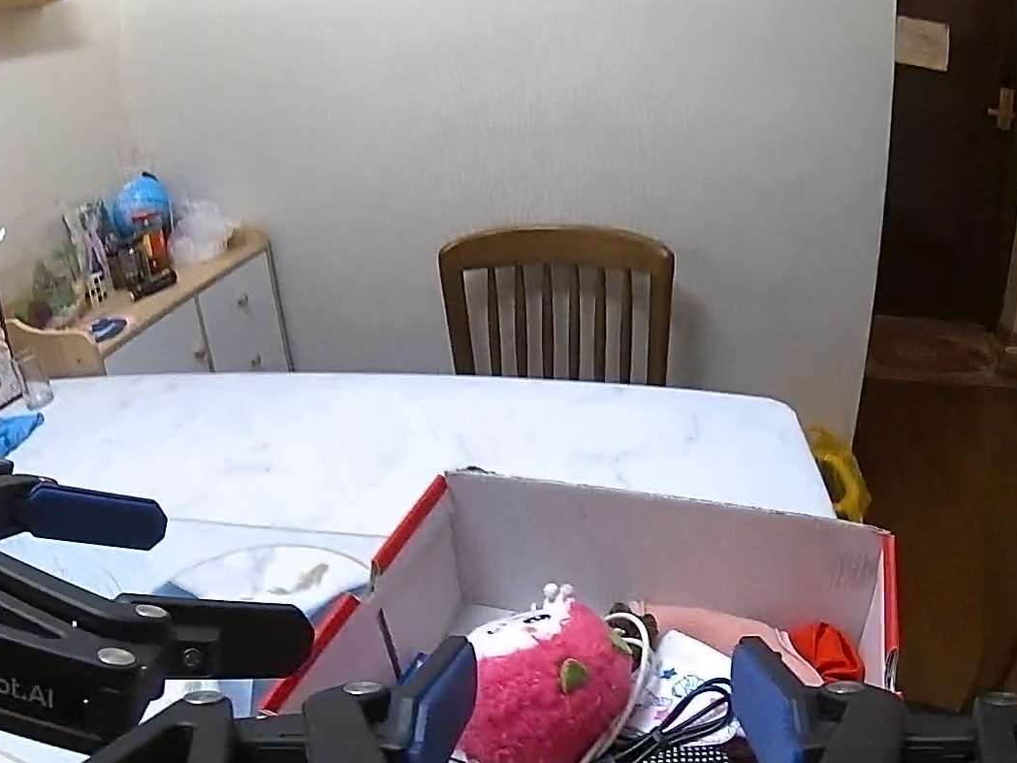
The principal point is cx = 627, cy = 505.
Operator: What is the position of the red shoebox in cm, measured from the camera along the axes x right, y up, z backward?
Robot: -8.7, -4.4, -48.3
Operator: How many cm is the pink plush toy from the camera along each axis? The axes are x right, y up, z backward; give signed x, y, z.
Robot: -2.5, -9.1, -32.8
